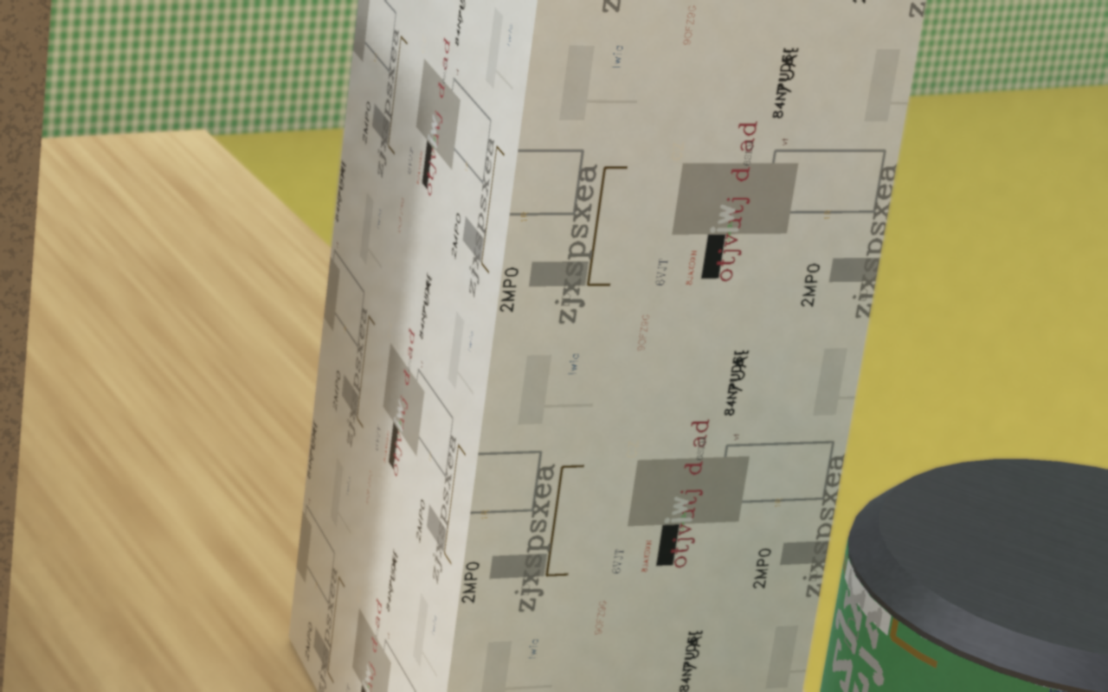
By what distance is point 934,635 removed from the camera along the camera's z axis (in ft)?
1.59

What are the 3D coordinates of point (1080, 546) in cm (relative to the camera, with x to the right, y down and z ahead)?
(8.0, 3.1, 50.9)

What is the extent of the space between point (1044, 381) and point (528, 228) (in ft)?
8.28

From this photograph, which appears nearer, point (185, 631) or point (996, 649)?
point (996, 649)

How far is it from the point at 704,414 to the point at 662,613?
0.04 metres

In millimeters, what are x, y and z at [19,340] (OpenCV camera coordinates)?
(-91, -1, 568)

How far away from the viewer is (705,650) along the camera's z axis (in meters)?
0.60

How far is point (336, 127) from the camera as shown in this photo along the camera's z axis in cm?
341.2

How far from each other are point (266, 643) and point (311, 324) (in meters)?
0.17

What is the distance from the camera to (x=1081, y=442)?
9.573 feet

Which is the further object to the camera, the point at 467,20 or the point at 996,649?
the point at 467,20

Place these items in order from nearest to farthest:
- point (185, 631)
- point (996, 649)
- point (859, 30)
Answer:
point (996, 649) < point (859, 30) < point (185, 631)

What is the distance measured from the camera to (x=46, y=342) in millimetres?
798

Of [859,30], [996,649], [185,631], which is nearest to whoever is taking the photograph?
[996,649]

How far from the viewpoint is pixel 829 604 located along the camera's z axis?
8.430 ft

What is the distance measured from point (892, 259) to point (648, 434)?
2717 mm

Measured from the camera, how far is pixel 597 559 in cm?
58.2

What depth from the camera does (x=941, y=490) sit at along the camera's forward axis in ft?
1.71

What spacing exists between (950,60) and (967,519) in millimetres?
3287

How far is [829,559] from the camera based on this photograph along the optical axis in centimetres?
264.2

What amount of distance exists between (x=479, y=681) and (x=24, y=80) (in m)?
0.13

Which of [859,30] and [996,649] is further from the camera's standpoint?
[859,30]

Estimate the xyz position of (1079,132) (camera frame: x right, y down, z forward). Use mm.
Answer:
(586, -238, 3708)
